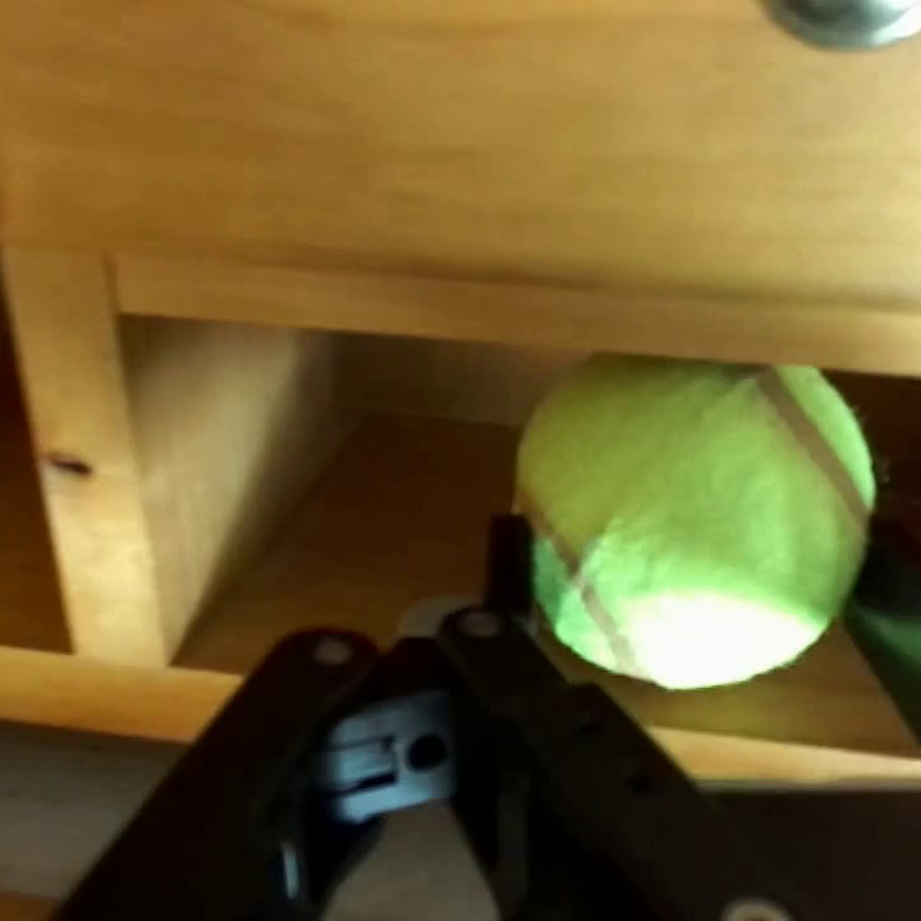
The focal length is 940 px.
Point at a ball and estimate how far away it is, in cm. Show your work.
Position in the image: (696, 513)
Edges: (528, 516), (867, 535)
Span in the image = √((867 − 528)² + (535 − 516)²) = 340 px
Physical span ≈ 5.6 cm
Depth = focal length × physical span ÷ span in the image = 940 × 5.6 ÷ 340 = 15.5 cm
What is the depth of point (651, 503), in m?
0.150
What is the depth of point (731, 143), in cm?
12.2
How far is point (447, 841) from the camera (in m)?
0.207
